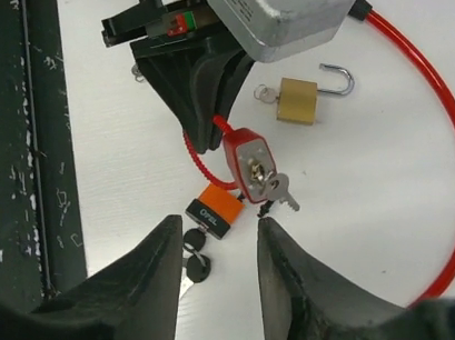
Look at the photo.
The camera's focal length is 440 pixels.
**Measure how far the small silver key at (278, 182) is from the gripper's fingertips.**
7 centimeters.

